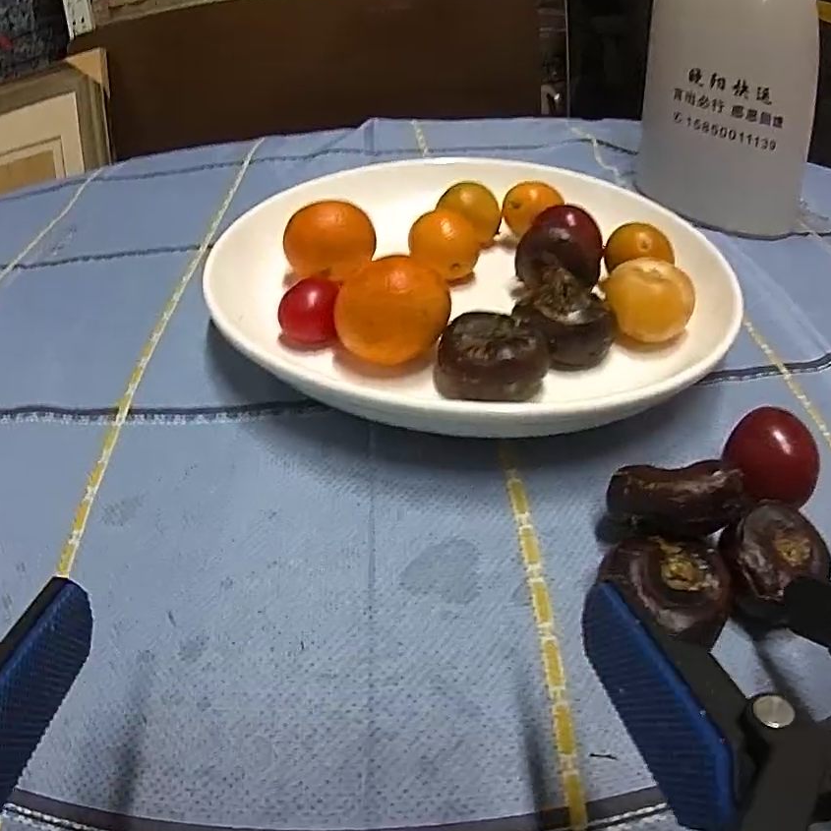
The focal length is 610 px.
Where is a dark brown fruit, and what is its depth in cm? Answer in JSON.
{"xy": [489, 357], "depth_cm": 21.4}
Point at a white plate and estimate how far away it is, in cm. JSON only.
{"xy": [243, 281], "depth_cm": 28.9}
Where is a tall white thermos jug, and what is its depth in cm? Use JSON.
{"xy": [735, 24], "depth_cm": 26.7}
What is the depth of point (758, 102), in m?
0.289
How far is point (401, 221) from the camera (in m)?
0.353
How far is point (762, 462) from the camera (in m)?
0.165
